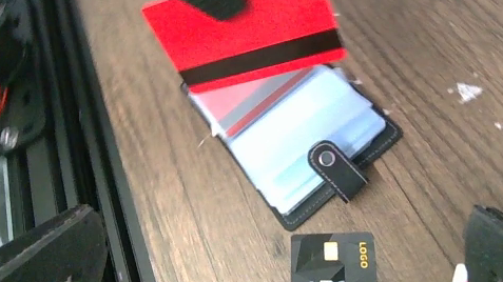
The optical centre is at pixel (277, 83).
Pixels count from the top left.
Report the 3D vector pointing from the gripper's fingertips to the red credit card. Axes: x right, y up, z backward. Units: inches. (-0.6, 2.5, -3.6)
